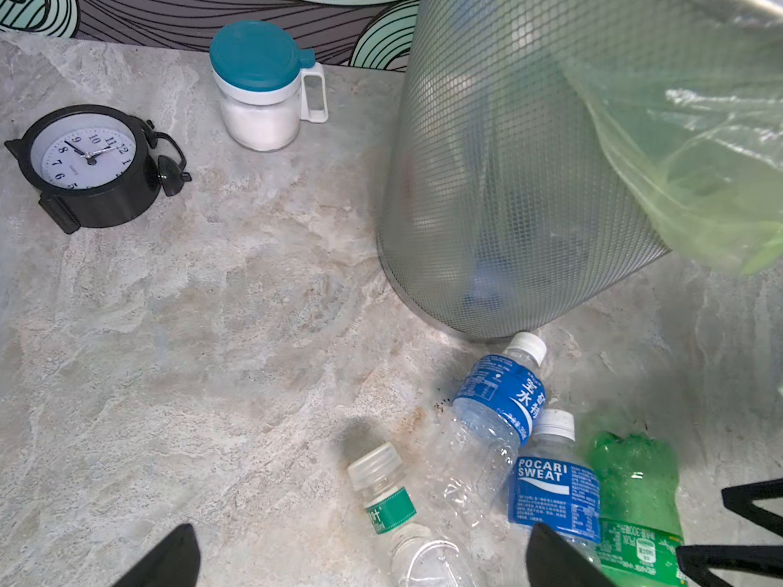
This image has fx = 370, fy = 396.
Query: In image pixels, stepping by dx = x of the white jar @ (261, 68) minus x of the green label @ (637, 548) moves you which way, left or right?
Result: left
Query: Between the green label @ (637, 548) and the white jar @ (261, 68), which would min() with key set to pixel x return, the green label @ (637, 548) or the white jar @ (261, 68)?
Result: the white jar
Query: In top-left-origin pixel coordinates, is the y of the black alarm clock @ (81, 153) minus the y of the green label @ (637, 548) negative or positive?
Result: negative
